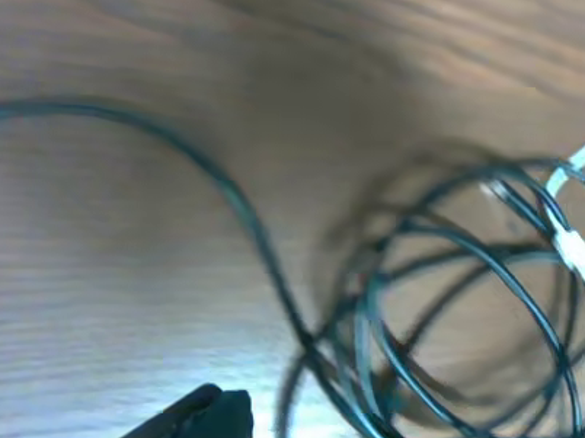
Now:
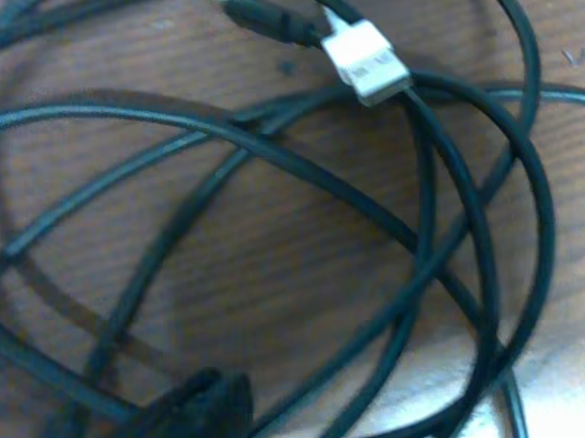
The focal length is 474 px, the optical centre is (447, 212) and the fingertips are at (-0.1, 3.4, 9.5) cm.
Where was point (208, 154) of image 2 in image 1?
[466, 263]
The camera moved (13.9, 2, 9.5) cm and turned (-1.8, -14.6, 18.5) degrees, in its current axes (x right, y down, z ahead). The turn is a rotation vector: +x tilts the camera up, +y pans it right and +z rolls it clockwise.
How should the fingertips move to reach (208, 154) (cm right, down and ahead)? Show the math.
Match in image 1: (466, 263)
Lens distortion: small
Corrected for the turn = (466, 263) rotated by (1.8, 14.6, -18.5) degrees = (602, 221)
Disparity in x = 602 - 208 = 394 px
Pixels from centre = 602 - 447 = 155 px
Depth = (focal length · move right - pixels from centre · move ahead) / disparity = (474 · 13.9 - 155 · 9.5) / 394 = (6588.6 - 1472.5) / 394 = 5116.1 / 394 = 13.0 cm
Right of the camera = (x - centre x) · depth / focal length = (208 - 447) · 13.0 / 474 = -6.6 cm
Down from the camera = (y - centre y) · depth / focal length = (154 - 212) · 13.0 / 474 = -1.6 cm
Offset = (right, down, depth) - fingertips = (-6.6, -1.6, 13.0) - (-0.1, 3.4, 9.5) = (-6.5, -5.0, 3.5) cm
Between the fingers? no
